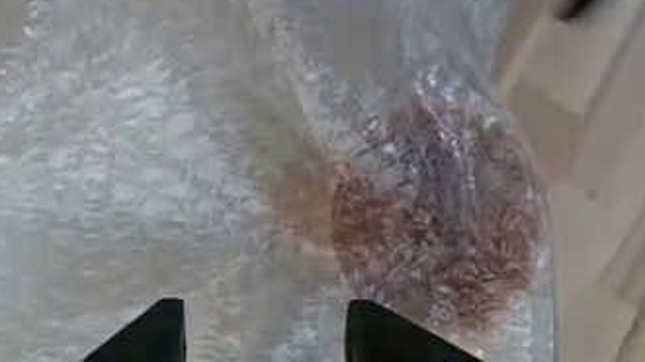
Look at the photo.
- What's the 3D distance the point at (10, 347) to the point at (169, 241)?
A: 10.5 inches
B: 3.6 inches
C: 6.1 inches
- B
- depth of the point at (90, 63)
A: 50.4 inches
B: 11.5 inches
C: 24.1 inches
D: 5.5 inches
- B
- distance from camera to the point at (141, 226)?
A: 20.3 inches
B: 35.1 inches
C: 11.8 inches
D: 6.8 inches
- C
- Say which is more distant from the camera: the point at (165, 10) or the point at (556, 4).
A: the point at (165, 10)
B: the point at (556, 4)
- B
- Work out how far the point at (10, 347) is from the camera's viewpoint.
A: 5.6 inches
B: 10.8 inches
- B
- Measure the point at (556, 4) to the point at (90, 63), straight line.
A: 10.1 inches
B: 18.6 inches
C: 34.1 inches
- A
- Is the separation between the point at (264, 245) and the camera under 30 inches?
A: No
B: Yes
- B
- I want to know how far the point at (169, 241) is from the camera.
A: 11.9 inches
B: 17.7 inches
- A
